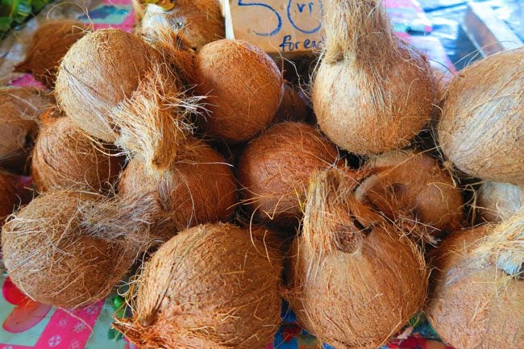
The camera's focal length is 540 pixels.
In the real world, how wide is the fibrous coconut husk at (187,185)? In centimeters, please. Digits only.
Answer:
11.9
